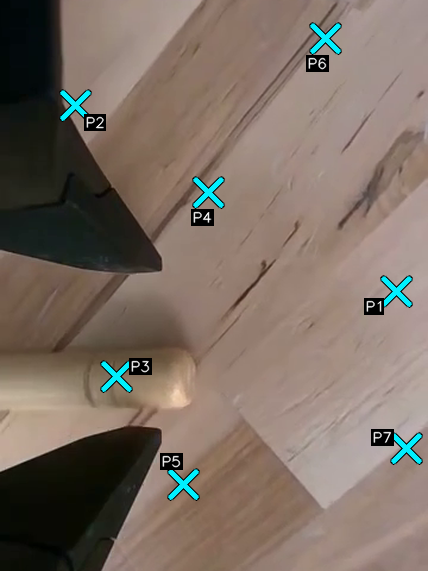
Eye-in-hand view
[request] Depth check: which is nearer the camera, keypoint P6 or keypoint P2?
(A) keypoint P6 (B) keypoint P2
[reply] A
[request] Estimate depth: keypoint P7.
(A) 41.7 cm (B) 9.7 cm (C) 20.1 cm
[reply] B
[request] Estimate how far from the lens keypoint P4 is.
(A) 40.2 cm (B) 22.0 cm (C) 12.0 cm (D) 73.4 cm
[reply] C
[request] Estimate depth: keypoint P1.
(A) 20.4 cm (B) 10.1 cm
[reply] B
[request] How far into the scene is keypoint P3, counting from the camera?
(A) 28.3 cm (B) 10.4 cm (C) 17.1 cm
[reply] B
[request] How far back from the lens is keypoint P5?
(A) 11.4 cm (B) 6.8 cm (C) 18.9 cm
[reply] A
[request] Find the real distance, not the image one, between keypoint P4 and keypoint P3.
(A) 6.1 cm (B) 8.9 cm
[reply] A
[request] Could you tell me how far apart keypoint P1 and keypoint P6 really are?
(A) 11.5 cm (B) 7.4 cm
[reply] B
